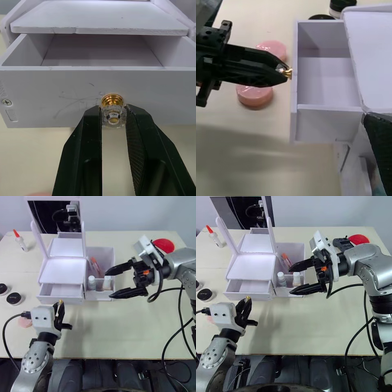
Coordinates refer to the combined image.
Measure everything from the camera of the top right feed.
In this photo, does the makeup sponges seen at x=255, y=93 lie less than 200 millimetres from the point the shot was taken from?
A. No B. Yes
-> A
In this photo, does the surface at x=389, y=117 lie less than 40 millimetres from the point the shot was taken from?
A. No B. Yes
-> A
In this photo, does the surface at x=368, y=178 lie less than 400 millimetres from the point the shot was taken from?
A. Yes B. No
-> A
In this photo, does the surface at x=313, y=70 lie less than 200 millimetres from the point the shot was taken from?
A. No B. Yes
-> A
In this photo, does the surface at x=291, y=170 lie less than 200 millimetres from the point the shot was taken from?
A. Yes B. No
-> B
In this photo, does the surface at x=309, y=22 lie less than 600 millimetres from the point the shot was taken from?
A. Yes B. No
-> A
